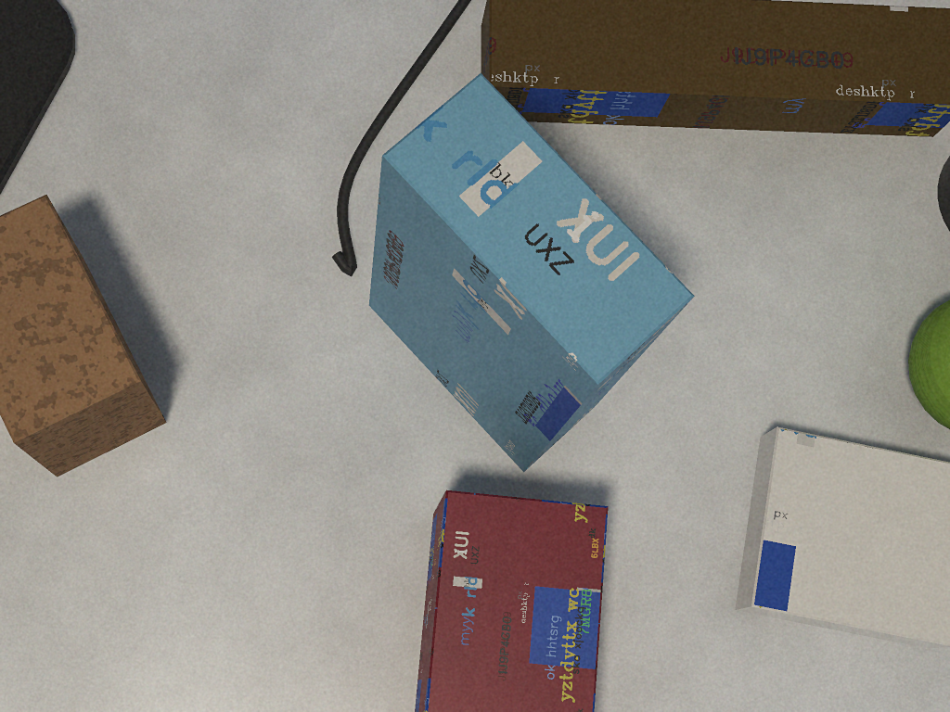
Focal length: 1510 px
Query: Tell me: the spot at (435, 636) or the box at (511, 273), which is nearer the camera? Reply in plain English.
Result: the box at (511, 273)
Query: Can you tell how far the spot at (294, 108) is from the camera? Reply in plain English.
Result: About 638 millimeters from the camera.
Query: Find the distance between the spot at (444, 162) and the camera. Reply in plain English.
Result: 449 millimeters from the camera.
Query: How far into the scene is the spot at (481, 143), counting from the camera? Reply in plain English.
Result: It's about 451 millimeters away.
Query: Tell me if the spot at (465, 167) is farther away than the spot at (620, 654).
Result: no
